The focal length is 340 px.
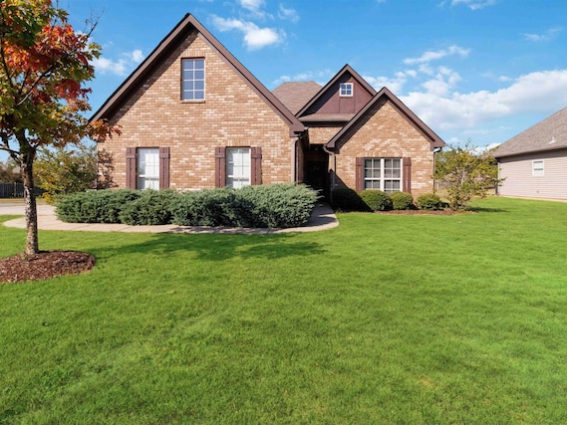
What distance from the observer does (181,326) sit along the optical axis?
11.6 feet

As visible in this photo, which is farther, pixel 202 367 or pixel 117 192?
pixel 117 192

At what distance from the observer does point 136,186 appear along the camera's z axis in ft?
45.1

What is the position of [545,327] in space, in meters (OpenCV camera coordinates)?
(2.70, 1.19, 3.63)

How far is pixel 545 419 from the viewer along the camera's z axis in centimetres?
229

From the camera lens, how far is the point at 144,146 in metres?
13.8

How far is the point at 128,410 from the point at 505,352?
3134 mm

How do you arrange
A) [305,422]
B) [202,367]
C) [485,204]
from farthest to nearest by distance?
[485,204]
[202,367]
[305,422]

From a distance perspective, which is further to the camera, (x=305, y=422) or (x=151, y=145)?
(x=151, y=145)

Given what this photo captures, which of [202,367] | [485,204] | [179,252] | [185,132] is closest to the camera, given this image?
[202,367]

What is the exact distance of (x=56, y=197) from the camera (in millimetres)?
11881

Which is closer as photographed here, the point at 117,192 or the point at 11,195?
the point at 117,192

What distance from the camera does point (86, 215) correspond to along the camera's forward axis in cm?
1135

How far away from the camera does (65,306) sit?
400 centimetres

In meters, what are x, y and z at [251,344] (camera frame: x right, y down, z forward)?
(-0.29, 1.21, 3.15)

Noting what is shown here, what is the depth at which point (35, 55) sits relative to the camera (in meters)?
5.33

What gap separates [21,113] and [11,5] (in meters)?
1.48

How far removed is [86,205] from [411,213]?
508 inches

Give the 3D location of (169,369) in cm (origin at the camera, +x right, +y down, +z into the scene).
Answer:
(-91, 126, 274)

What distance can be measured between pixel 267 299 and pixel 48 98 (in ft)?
17.8

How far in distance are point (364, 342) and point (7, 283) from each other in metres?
4.94

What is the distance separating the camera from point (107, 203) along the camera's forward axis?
1126cm

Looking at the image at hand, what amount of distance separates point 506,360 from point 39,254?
22.5 ft
